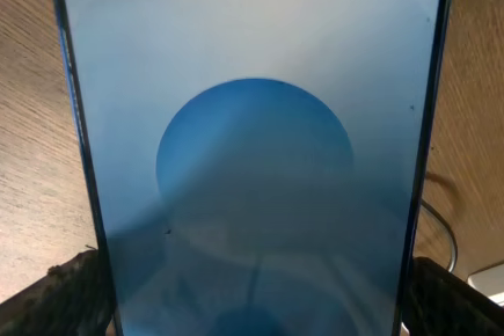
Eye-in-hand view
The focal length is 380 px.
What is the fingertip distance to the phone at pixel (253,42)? Close to 58 millimeters.
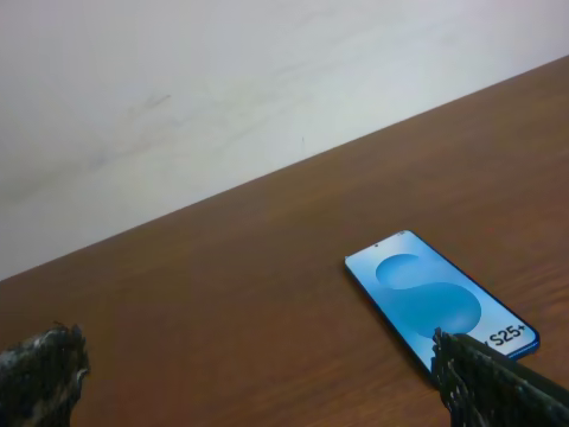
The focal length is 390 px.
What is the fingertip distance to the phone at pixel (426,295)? Close to 249 millimeters.
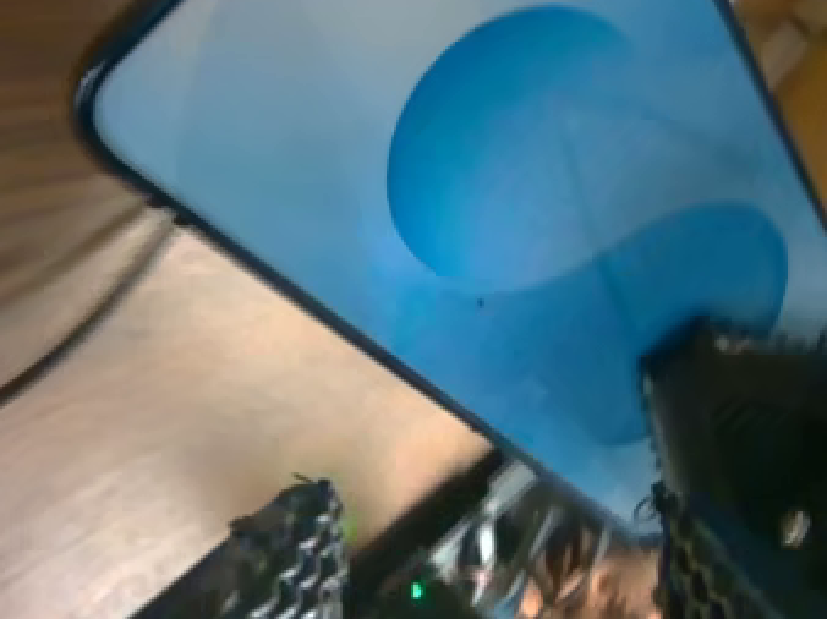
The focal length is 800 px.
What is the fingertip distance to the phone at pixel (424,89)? Close to 54 millimeters.
